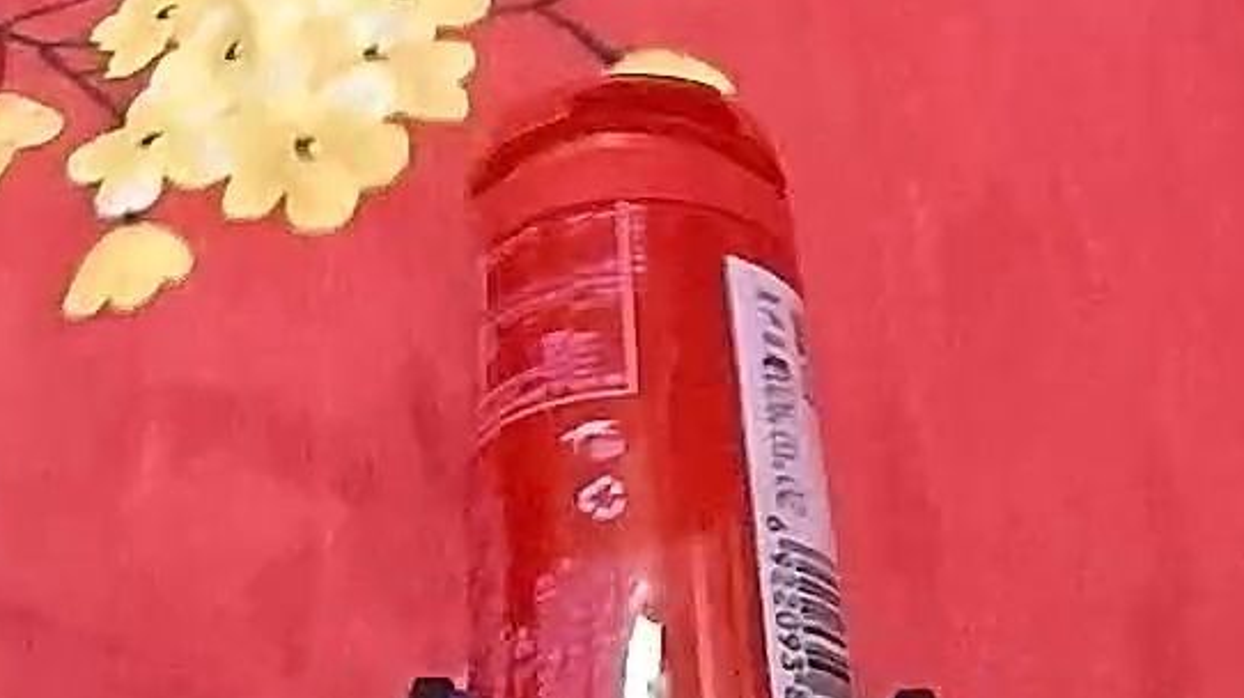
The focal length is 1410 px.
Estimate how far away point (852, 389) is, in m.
0.14
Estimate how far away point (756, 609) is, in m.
0.11
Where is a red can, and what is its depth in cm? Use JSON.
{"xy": [659, 552], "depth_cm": 11.4}
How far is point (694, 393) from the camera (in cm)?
12.3
